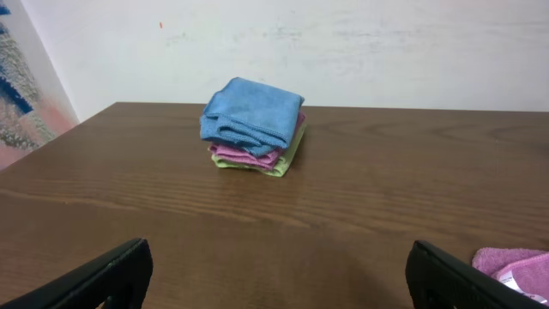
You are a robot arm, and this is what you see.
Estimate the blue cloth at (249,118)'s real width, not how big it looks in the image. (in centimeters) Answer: 12.8
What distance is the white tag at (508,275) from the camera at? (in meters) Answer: 0.254
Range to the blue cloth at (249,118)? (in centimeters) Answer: 37.7
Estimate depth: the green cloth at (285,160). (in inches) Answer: 16.0
